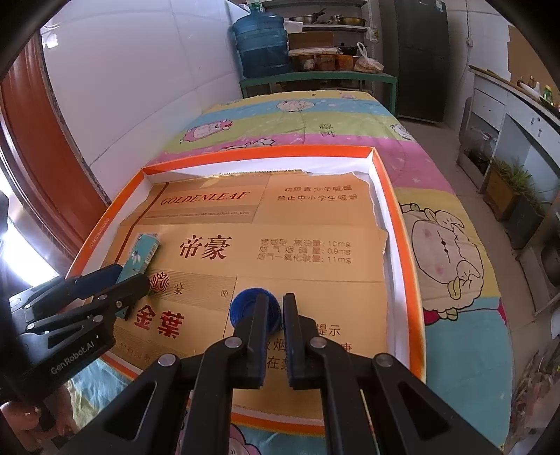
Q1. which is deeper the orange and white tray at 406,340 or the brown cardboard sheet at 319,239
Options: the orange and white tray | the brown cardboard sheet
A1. the brown cardboard sheet

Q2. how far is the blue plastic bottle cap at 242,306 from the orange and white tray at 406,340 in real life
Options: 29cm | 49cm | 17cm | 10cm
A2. 10cm

